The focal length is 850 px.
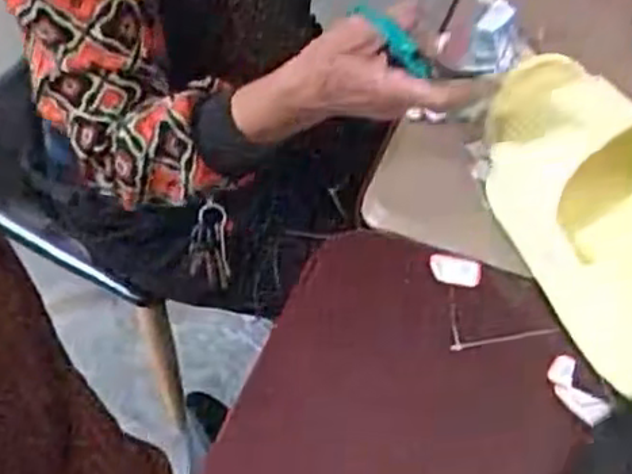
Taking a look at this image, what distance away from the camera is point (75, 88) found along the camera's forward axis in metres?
0.709

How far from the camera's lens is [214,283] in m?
0.960

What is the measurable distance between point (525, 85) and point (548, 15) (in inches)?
8.85

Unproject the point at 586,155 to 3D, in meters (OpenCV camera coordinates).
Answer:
(0.189, -0.057, 0.590)

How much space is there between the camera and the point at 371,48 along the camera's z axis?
1.961 ft

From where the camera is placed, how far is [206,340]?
56.17 inches

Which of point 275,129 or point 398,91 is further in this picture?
point 275,129

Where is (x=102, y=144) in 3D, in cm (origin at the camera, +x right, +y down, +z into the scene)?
(-17.6, -7.6, 71.4)

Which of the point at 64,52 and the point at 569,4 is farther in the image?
the point at 569,4

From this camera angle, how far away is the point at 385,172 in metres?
0.713

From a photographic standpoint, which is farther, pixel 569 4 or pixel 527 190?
pixel 569 4

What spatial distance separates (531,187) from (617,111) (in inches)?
3.24

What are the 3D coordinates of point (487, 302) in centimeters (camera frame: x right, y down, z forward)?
(12.7, 4.8, 62.4)

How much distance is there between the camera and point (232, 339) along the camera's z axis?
4.665 feet

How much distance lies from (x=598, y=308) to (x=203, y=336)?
88.3cm

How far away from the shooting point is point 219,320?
1437mm

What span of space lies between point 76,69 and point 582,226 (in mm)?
413

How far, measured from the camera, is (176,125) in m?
0.669

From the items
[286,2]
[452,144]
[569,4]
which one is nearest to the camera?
[452,144]

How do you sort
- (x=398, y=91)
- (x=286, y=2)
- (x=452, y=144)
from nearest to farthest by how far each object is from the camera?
(x=398, y=91) < (x=452, y=144) < (x=286, y=2)

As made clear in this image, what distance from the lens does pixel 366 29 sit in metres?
0.581

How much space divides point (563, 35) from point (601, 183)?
0.299m

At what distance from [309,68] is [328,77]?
1.5 cm
